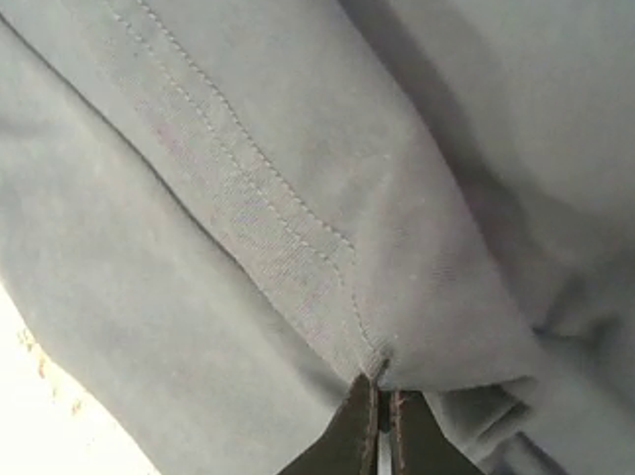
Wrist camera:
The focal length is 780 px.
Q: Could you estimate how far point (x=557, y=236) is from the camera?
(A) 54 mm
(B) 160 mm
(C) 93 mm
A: B
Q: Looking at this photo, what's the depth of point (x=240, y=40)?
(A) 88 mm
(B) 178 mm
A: B
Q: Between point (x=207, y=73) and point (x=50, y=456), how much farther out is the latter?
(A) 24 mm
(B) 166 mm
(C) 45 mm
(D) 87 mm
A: B
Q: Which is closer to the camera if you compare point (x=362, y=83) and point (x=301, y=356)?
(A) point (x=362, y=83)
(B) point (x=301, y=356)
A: A
